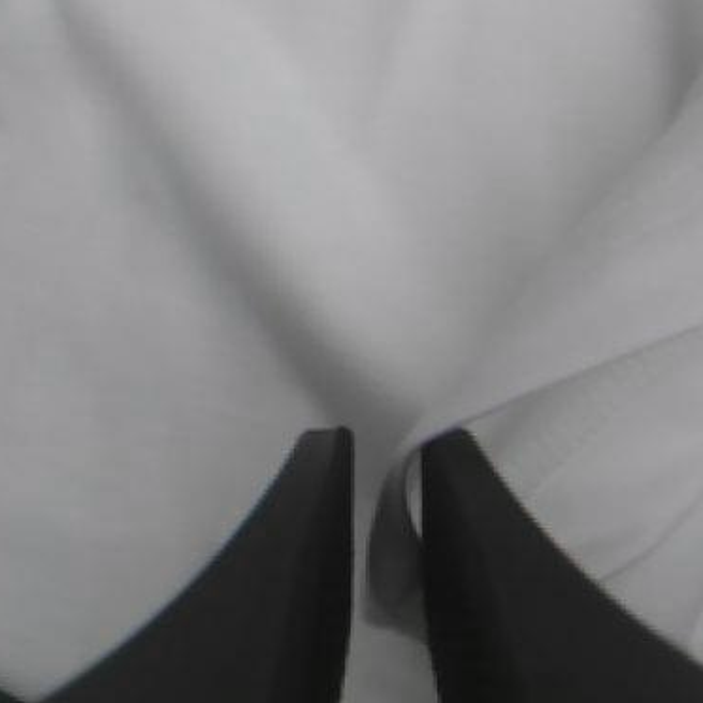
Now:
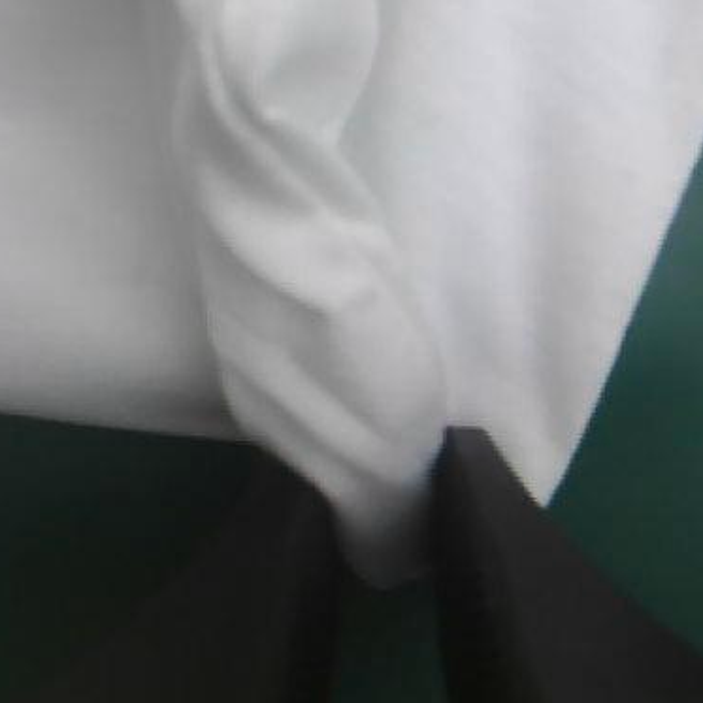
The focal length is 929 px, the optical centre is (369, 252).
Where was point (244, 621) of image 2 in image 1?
on the gripper
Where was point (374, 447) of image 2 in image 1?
out of view
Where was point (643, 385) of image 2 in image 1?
out of view
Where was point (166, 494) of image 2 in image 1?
out of view
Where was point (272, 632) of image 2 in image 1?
on the gripper
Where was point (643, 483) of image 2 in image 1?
out of view
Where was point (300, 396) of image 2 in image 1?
out of view
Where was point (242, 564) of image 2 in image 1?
on the gripper
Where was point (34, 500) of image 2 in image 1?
out of view
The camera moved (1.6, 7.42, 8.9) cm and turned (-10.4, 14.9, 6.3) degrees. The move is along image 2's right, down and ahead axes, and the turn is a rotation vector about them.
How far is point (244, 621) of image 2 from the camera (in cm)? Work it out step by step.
In image 1: it moves with the camera, so can't triangulate
Depth by eye ~ 7.6 cm
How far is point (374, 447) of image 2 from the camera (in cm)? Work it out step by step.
In image 1: out of view, so can't triangulate
Depth by eye ~ 10.8 cm
